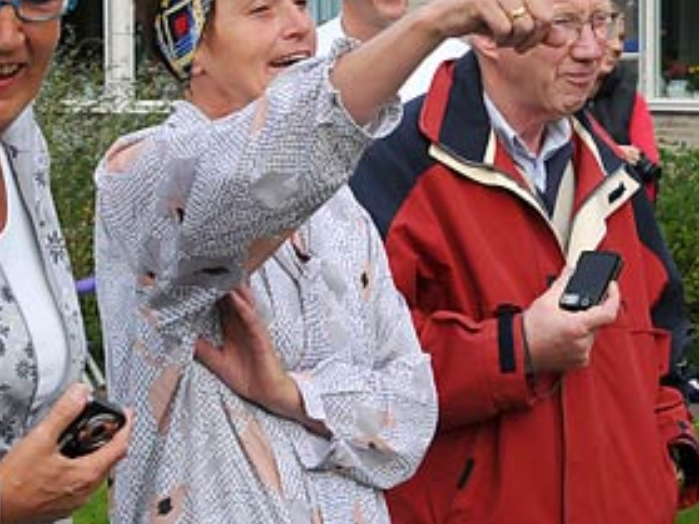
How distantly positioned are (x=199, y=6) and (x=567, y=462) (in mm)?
1243

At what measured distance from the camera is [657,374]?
461 cm

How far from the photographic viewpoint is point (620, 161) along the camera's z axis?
179 inches

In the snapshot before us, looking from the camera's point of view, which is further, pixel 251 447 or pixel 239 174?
pixel 251 447

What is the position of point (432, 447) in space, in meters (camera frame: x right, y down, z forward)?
(0.17, 0.38, 4.35)

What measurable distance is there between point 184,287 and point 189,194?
0.96ft

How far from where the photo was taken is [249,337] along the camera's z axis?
11.4 feet

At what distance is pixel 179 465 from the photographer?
3508 millimetres

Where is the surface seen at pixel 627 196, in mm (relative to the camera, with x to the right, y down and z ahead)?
(595, -139, 4480)

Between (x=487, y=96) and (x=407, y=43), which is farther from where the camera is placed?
(x=487, y=96)

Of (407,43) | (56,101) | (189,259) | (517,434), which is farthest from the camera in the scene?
(56,101)

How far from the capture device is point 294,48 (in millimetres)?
3724

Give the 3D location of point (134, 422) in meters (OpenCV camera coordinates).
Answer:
(-0.36, 0.27, 3.53)

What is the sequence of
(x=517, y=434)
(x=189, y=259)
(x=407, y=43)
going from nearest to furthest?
(x=407, y=43) < (x=189, y=259) < (x=517, y=434)

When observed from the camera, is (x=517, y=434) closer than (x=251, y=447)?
No

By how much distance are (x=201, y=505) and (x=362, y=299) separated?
0.52m

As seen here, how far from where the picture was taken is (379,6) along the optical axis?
7240 mm

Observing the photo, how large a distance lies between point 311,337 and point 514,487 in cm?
80

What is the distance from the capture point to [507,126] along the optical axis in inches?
173

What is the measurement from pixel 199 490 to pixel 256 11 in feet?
2.83

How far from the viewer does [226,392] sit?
3505 millimetres

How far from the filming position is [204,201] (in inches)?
117

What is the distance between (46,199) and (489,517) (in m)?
1.43
